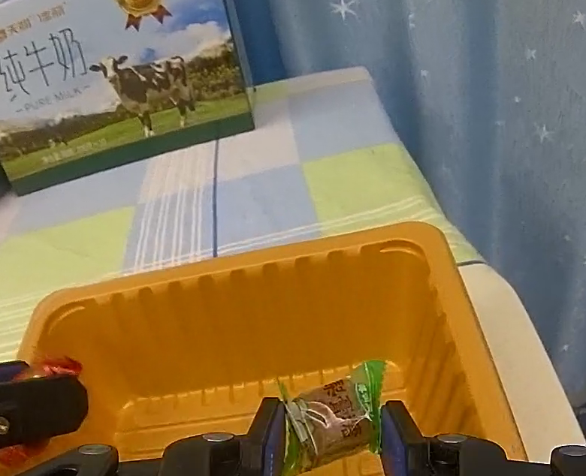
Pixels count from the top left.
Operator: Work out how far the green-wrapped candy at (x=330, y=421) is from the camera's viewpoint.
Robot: Relative to the camera, the green-wrapped candy at (x=330, y=421) sits at a depth of 13.7 cm.
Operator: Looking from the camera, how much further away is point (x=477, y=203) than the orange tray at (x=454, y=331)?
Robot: Measured from the camera, point (x=477, y=203) sits behind the orange tray at (x=454, y=331) by 56.9 cm.
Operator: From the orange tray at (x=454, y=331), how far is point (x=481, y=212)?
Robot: The real-world distance between the orange tray at (x=454, y=331) and point (x=481, y=212) is approximately 61.8 cm.
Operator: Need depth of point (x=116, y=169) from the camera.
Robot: Looking through the camera, point (x=116, y=169) is about 55.4 cm away.
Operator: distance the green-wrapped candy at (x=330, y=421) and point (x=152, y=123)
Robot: The Euclidean distance from the green-wrapped candy at (x=330, y=421) to point (x=152, y=123) measures 45.6 cm.
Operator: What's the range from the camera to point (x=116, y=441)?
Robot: The distance from the camera to point (x=116, y=441) is 27.8 cm.
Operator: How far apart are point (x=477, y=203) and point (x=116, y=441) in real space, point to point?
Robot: The segment joining point (x=477, y=203) and point (x=116, y=441) has a length of 63.8 cm.
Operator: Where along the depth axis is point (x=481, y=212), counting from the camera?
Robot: By my estimate, point (x=481, y=212) is 78.9 cm from the camera.
